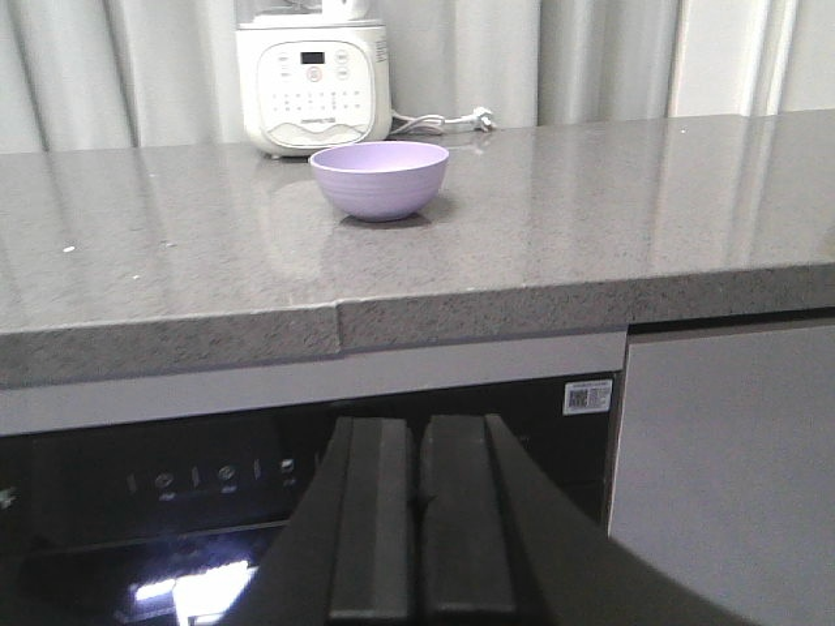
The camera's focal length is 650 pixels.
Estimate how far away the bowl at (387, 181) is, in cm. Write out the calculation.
True span ~ 11.7 cm
Opposite edges: (316, 181), (441, 181)
Span in the image = 441 - 316 = 125 px
Distance = focal length * true span / span in the image = 650 * 11.7 / 125 = 60.8 cm
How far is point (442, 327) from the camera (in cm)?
48.7
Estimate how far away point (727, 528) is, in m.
0.625
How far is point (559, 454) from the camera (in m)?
0.562
